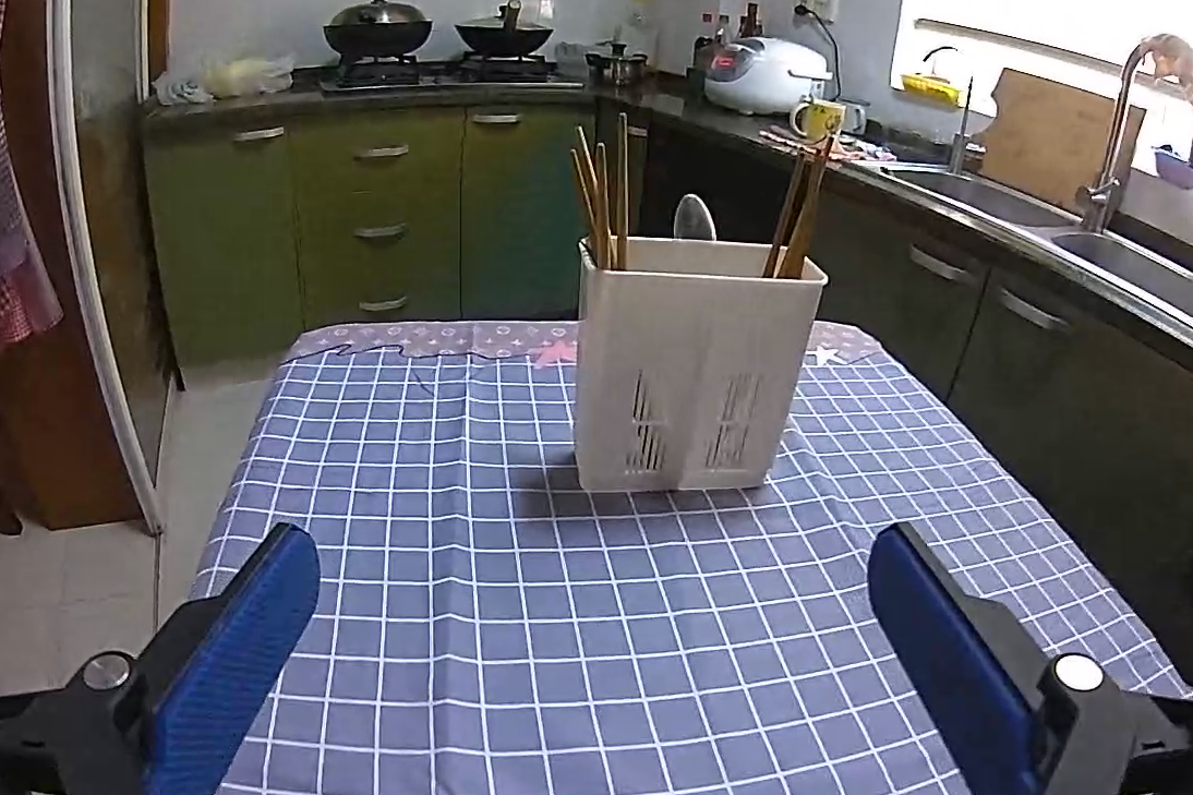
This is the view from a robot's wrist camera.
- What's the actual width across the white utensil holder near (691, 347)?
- 5.5 in.
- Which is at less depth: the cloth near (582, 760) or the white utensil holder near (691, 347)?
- The cloth.
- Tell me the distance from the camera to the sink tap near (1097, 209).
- 39.1 in.
